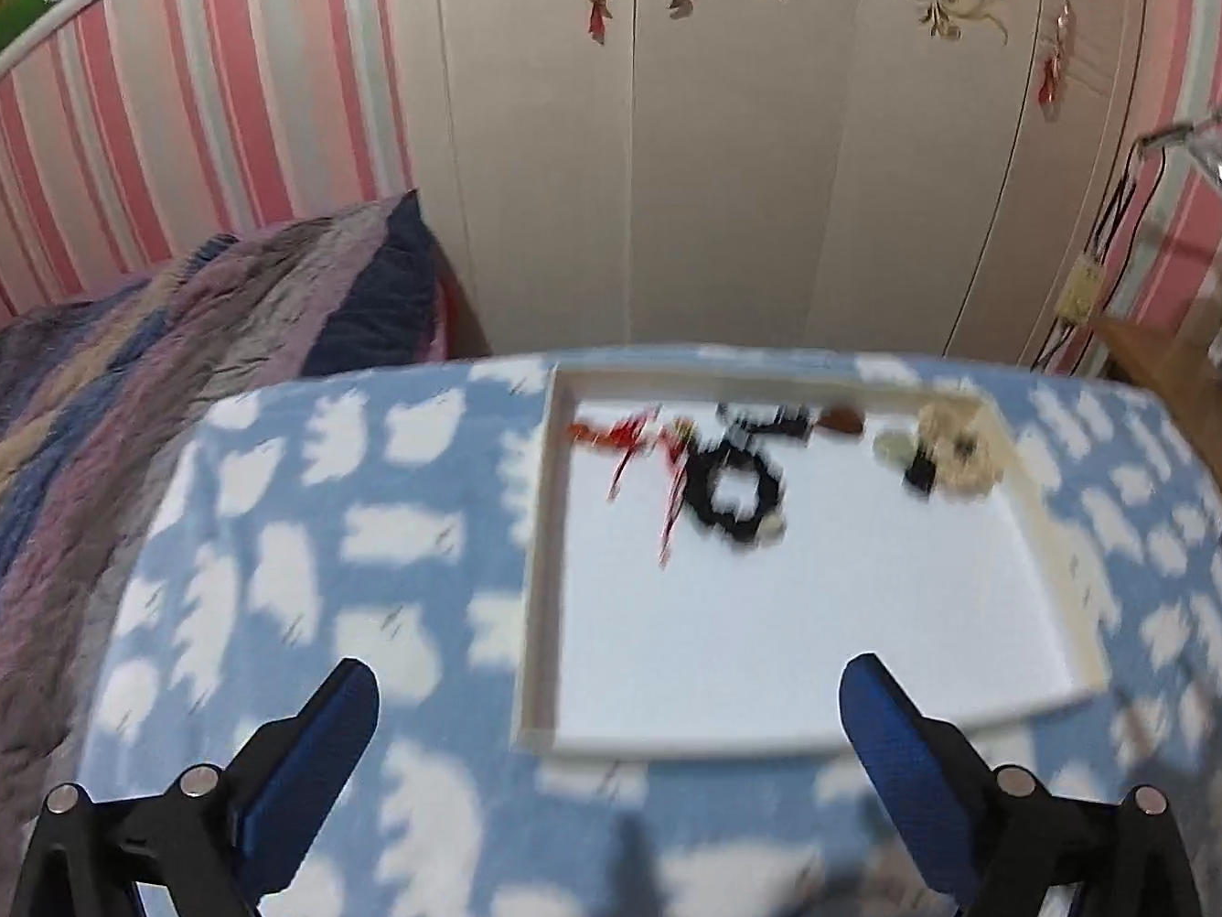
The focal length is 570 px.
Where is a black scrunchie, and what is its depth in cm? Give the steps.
Pixel: (704, 461)
Edge pixels: (686, 467), (774, 511)
Size in the image = sqrt((774 - 686)^2 + (511 - 467)^2) = 98 px
True size ≈ 5.7 cm
Distance = focal length * true size / size in the image = 570 * 5.7 / 98 = 33.2 cm
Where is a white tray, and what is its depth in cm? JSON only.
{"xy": [720, 651], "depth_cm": 27.6}
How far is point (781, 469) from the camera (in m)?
0.35
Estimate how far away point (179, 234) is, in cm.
132.3
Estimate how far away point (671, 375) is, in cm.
36.2
